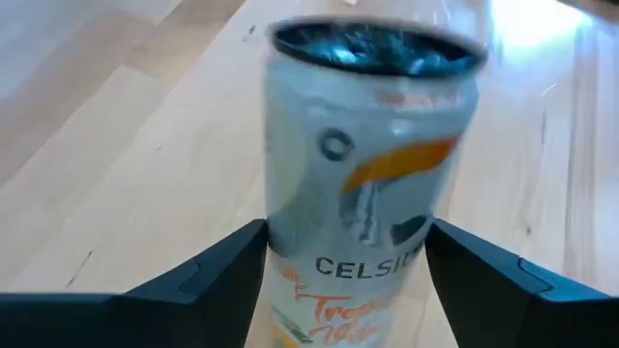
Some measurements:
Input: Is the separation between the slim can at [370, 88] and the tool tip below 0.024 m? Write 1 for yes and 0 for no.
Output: 0
